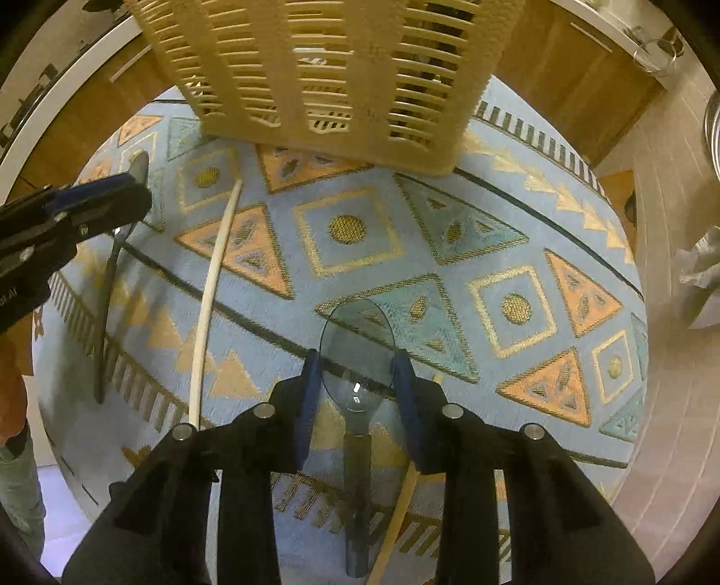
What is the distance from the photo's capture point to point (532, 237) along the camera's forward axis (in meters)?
0.150

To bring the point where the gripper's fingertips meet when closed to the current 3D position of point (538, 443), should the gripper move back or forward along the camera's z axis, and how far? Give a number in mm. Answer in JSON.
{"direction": "back", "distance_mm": 68}

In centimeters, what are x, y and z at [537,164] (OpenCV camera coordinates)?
(13.8, -9.9, 16.3)

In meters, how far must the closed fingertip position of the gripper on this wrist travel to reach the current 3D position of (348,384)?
0.010

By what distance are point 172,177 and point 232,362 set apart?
0.145m

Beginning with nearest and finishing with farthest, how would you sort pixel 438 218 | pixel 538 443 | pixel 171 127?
pixel 538 443 < pixel 438 218 < pixel 171 127

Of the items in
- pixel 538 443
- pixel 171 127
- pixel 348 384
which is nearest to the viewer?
pixel 538 443

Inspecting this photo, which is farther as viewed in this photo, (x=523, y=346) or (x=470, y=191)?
(x=470, y=191)

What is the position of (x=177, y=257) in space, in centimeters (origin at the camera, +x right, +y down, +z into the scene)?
(-11.4, -2.3, 14.9)

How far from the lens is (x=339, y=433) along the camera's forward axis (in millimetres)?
125

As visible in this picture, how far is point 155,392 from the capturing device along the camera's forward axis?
0.131 meters

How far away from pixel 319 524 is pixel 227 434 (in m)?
0.095

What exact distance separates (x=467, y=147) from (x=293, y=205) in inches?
4.97

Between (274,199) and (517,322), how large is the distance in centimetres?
15.9

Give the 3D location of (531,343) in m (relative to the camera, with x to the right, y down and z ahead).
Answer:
(0.099, 0.028, 0.135)

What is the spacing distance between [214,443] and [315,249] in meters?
0.109

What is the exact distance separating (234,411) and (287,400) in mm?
64

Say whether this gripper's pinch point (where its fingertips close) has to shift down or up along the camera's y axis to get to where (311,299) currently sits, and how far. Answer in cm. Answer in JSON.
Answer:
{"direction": "up", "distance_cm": 3.3}

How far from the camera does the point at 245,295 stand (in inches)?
5.62

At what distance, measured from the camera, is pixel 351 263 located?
14.6 centimetres

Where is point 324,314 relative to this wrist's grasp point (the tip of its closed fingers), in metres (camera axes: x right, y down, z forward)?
(-0.018, -0.026, 0.011)

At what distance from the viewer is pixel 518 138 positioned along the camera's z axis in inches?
6.61

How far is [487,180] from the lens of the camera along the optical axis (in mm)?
158

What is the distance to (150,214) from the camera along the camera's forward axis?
0.513ft

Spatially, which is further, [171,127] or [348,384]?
[171,127]

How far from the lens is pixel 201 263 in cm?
14.7

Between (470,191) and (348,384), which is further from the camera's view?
(470,191)
